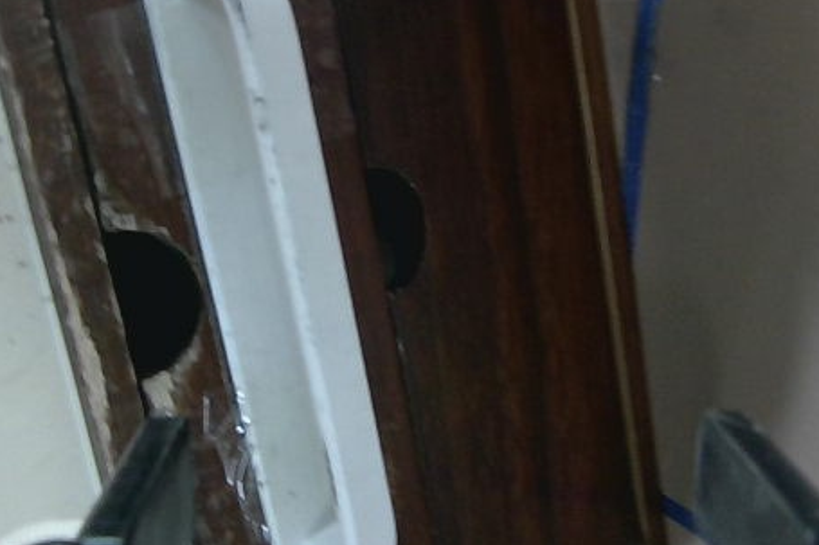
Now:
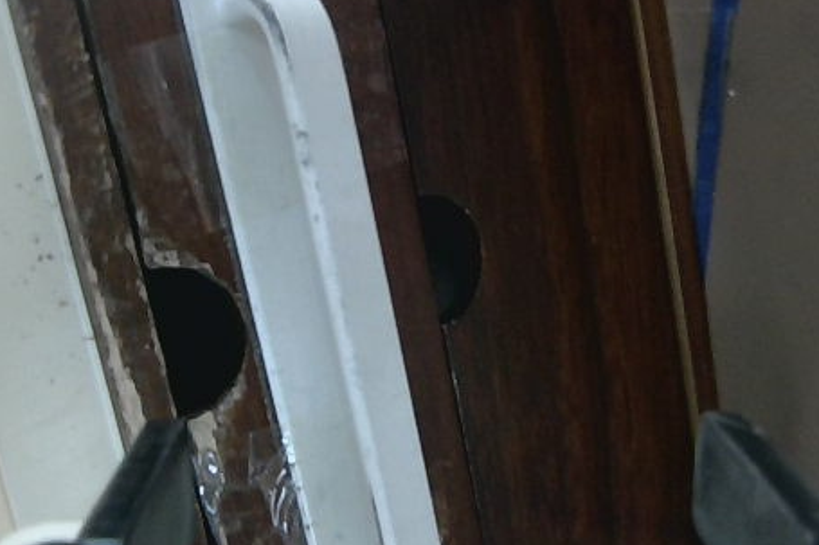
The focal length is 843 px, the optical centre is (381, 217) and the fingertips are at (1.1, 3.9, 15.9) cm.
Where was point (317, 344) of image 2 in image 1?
[271, 306]
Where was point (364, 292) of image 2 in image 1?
[318, 253]
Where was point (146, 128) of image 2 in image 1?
[105, 94]
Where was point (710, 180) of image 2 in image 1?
[637, 160]
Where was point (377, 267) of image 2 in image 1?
[330, 230]
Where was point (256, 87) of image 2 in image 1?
[212, 57]
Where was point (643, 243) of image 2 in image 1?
[576, 219]
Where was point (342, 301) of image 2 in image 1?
[298, 261]
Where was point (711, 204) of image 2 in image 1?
[638, 182]
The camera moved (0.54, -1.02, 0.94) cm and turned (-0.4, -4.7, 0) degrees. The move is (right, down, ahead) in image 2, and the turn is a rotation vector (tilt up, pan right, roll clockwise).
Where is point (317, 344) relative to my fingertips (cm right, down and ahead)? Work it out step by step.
Match in image 1: (271, 306)
Lens distortion: small
With the camera's turn undone = (271, 306) rotated by (0.4, 4.7, 0) degrees = (341, 299)
Shift in y = 299 − 344 = -45 px
Pixels from centre = 299 − 217 = 82 px
Depth = (focal length × move down − pixels from centre × move ahead) / shift = (843 × (-1.02) − 82 × 0.94) / (-45) = (-859.86 − 77.08) / (-45) = -936.94 / (-45) = 20.8 cm
Right of the camera = (x − centre x) × depth / focal length = (317 − 381) × 20.8 / 843 = -1.6 cm
Down from the camera = (y − centre y) × depth / focal length = (344 − 217) × 20.8 / 843 = 3.1 cm
Offset = (right, down, depth) − fingertips = (-1.6, 3.1, 20.8) − (1.1, 3.9, 15.9) = (-2.7, -0.8, 4.9) cm
Would the fingertips close on that exact spot? no
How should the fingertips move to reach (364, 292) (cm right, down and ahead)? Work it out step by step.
Match in image 1: (318, 253)
Lens distortion: small
With the camera's turn undone = (318, 253) rotated by (0.4, 4.7, 0) degrees = (387, 247)
Shift in y = 247 − 292 = -45 px
Pixels from centre = 247 − 217 = 30 px
Depth = (focal length × move down − pixels from centre × move ahead) / shift = (843 × (-1.02) − 30 × 0.94) / (-45) = (-859.86 − 28.2) / (-45) = -888.06 / (-45) = 19.7 cm
Right of the camera = (x − centre x) × depth / focal length = (364 − 381) × 19.7 / 843 = -0.4 cm
Down from the camera = (y − centre y) × depth / focal length = (292 − 217) × 19.7 / 843 = 1.8 cm
Offset = (right, down, depth) − fingertips = (-0.4, 1.8, 19.7) − (1.1, 3.9, 15.9) = (-1.5, -2.1, 3.8) cm
Would the fingertips close on that exact spot? no
